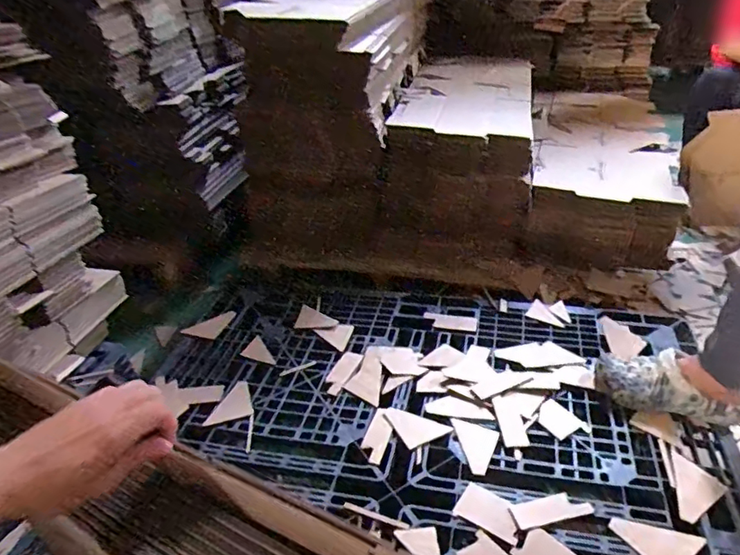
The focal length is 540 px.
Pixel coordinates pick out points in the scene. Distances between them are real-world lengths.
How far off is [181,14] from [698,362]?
1.61 meters

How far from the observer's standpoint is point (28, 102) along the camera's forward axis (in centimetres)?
104.1

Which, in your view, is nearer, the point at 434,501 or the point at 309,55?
the point at 434,501

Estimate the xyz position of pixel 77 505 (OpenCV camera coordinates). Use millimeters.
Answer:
(-219, 171, 414)

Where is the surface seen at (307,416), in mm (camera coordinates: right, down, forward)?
(-116, 259, 1008)

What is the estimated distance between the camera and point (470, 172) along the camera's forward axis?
52.43 inches

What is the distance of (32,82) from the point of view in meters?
1.02

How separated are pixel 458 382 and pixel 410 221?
0.48 meters

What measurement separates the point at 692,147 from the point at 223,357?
157.0cm

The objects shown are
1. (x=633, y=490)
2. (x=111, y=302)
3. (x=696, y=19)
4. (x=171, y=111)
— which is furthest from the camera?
(x=696, y=19)

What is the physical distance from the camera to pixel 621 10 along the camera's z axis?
2.00m

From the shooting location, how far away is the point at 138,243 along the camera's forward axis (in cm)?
129.6

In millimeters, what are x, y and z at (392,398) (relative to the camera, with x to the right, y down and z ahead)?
(43, 231, 1027)

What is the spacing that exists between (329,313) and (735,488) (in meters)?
0.83

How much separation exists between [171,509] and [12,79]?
86.0 cm

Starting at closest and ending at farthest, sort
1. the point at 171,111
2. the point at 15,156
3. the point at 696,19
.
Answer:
the point at 15,156
the point at 171,111
the point at 696,19

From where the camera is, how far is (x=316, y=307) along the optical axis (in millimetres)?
1275

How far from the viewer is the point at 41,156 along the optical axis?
1.09m

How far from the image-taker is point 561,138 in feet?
5.06

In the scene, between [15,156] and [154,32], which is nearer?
[15,156]

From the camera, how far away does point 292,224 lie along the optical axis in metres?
1.36

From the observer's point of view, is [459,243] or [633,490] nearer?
[633,490]

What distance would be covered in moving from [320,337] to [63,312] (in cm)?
51.0
